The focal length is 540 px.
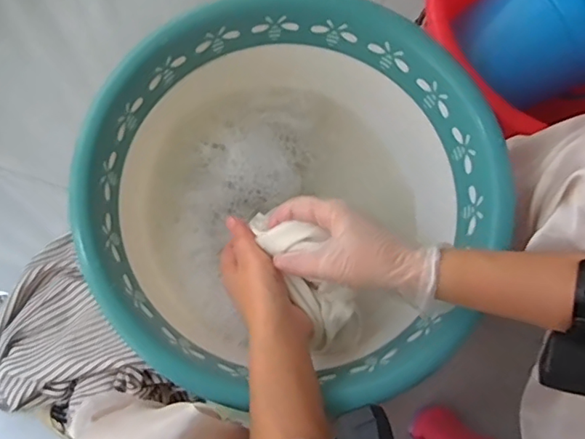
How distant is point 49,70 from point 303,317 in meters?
1.47

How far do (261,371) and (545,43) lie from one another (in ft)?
1.83

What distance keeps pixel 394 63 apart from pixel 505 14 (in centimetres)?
26.9

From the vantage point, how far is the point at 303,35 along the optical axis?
53.1 cm

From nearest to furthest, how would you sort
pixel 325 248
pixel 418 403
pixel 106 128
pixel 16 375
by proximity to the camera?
pixel 325 248 < pixel 106 128 < pixel 16 375 < pixel 418 403

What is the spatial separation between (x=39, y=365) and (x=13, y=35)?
1.14 m

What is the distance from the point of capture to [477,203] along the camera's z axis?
501mm

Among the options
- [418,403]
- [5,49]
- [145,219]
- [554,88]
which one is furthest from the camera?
[5,49]

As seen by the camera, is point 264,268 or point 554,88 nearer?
point 264,268

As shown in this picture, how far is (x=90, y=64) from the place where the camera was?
1.75 m

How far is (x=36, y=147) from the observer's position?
156.3cm

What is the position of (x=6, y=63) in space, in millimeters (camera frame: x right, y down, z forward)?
(-791, -431, 1444)

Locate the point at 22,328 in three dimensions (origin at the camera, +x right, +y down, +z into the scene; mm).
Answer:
(-361, 145, 695)

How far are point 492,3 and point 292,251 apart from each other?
492 millimetres

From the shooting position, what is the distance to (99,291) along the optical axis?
17.08 inches

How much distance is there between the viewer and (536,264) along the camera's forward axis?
39.0 cm

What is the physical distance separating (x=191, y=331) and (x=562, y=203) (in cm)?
34.4

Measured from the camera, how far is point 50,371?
2.193 feet

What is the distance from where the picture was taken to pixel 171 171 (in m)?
0.54

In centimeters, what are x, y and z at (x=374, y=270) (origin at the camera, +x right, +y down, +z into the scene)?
(6.1, 3.8, 41.1)

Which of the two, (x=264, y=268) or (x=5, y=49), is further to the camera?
(x=5, y=49)

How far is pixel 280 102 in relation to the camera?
0.59 metres

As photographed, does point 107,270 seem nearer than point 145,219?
Yes
